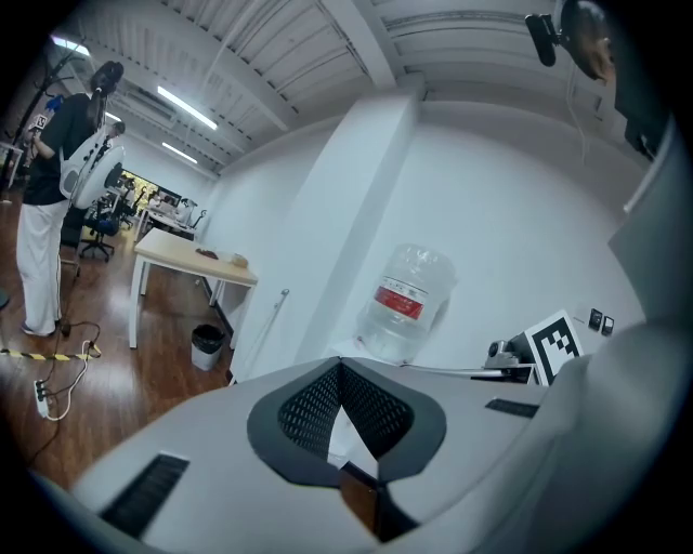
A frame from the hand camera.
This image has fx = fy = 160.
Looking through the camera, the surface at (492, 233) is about 63.9 centimeters away.
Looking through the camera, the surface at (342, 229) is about 77.7 centimeters away.
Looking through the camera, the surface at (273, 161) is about 206.8 centimeters away.
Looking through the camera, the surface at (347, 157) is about 90.3 centimeters away.
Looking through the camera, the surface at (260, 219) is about 172.4 centimeters away.
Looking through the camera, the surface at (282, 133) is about 235.1 centimeters away.
